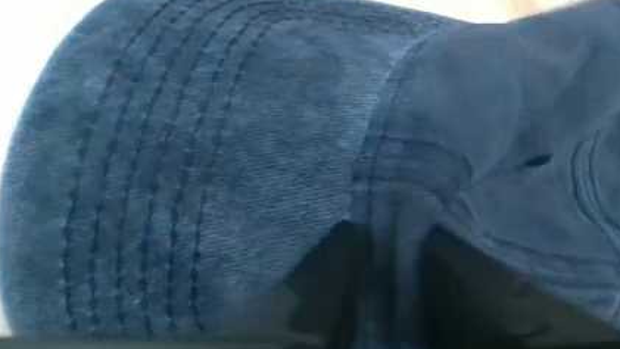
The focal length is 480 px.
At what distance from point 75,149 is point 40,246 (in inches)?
0.83

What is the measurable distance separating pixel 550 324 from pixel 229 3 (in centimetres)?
10.3

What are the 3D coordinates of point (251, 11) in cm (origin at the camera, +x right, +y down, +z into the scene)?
(-1.5, -4.2, 12.1)

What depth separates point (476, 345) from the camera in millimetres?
68

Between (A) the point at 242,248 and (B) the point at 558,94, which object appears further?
(B) the point at 558,94

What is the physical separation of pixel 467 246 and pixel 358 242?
2.1 centimetres

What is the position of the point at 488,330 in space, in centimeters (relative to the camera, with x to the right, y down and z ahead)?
(2.4, 2.1, 6.3)

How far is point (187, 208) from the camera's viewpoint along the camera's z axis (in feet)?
0.33

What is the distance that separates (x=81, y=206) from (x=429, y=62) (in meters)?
0.08

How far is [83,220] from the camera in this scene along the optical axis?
101mm

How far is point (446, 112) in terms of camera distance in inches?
4.16

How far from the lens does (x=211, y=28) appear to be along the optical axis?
116 millimetres

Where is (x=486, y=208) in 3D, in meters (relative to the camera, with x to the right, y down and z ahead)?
(0.043, 0.008, 0.112)

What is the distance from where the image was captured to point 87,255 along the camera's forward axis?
0.10 m

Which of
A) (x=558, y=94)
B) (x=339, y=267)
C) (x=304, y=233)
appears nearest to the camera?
(x=339, y=267)

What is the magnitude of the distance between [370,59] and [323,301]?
64 millimetres

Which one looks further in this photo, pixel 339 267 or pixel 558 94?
pixel 558 94

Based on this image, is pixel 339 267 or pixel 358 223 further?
pixel 358 223

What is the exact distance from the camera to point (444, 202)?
0.10 m

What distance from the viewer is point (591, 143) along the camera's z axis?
13.2 centimetres

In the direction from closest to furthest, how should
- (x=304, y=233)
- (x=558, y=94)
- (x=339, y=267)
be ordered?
(x=339, y=267) < (x=304, y=233) < (x=558, y=94)

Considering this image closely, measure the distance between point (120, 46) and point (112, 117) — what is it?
19 mm

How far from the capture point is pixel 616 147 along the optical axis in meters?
0.14
